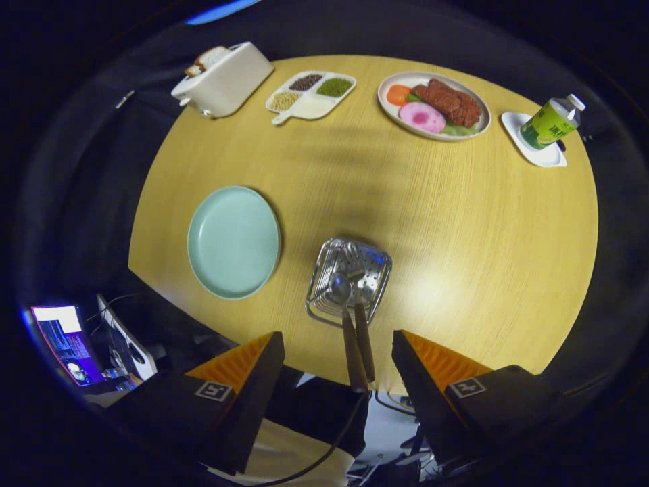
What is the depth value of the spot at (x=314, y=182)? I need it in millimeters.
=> 338 mm
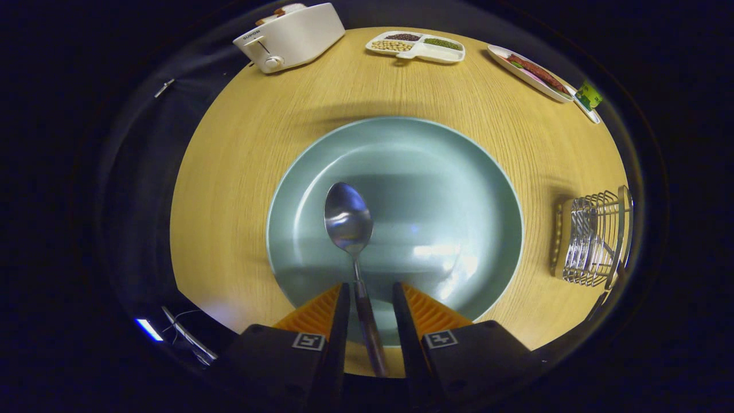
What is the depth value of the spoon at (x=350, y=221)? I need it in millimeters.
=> 147 mm
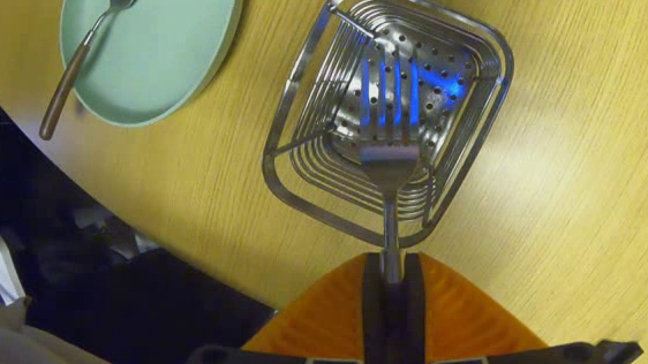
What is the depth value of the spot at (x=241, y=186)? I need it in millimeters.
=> 268 mm
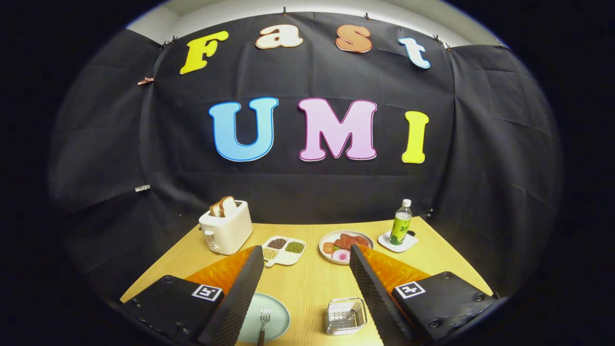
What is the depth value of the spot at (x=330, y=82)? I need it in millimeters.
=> 687 mm
